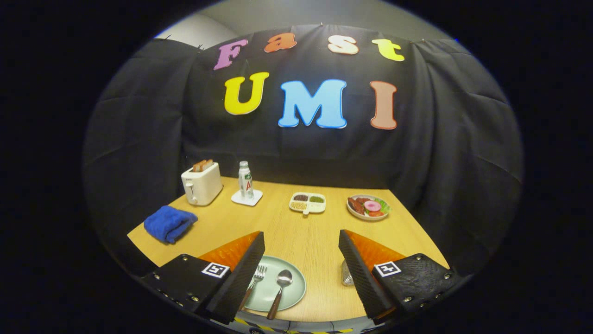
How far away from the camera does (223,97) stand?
74.6cm

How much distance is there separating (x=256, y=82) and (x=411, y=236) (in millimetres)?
1120

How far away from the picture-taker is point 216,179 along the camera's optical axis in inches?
27.59

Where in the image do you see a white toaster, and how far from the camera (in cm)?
[201,184], 56.3 cm

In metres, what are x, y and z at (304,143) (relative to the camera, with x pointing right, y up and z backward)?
(0.020, 0.178, -0.771)

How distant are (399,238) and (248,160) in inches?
34.35

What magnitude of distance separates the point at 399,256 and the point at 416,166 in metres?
0.834

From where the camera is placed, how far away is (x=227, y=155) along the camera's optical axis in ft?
2.853

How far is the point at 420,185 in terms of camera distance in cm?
67.8

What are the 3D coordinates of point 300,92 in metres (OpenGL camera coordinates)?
(0.001, 0.479, -0.686)

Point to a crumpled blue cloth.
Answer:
(168, 223)

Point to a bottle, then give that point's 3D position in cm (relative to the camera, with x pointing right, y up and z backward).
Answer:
(245,181), at (-24.1, -4.3, -63.6)

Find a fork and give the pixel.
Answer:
[255,278]

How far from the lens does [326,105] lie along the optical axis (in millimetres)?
687

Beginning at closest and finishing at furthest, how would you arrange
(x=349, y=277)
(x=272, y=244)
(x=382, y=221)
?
(x=349, y=277) < (x=272, y=244) < (x=382, y=221)

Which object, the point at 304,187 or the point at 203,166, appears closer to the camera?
the point at 203,166

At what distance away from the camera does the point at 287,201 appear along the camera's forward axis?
70.2cm

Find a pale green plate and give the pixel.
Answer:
(292,289)

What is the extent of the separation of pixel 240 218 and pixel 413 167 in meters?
0.908

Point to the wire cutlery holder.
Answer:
[347,275]

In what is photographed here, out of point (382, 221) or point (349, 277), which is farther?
point (382, 221)

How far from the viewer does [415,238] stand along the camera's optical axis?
1.244ft

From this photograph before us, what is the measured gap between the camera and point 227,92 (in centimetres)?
73.3
